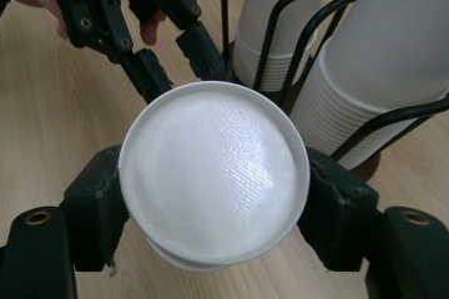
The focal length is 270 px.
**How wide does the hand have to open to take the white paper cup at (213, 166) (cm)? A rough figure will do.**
6

